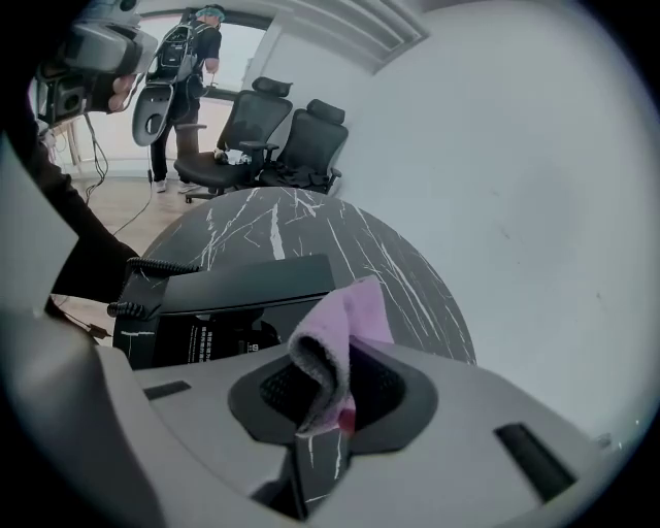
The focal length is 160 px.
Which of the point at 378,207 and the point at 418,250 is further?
the point at 378,207

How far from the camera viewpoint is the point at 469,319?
42.5 cm

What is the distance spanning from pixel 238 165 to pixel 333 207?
93.4 centimetres

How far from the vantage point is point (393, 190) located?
78.5cm

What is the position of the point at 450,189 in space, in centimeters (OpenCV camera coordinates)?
(48.3, -30.5, 52.3)

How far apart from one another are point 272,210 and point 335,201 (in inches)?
10.03

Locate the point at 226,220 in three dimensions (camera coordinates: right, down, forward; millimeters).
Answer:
(-203, -80, 255)

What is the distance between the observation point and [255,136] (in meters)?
0.901

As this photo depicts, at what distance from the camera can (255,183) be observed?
3.197 ft

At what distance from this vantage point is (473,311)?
0.417 metres

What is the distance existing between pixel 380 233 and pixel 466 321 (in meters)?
0.446

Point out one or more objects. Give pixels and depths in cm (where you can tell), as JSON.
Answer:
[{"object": "soft lilac folded cloth", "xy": [345, 321]}, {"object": "round black marble-patterned worktop", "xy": [309, 231], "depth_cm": 34.8}, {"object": "flat black desk phone", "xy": [233, 294], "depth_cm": 12.8}]

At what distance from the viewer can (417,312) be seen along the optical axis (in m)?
0.338

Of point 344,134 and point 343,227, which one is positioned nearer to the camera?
point 343,227

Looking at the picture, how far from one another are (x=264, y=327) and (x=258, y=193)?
35.3 centimetres

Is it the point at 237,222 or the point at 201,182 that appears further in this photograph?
the point at 201,182

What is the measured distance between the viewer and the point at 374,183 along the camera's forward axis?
910 millimetres

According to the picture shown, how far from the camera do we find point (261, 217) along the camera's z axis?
1.003 feet
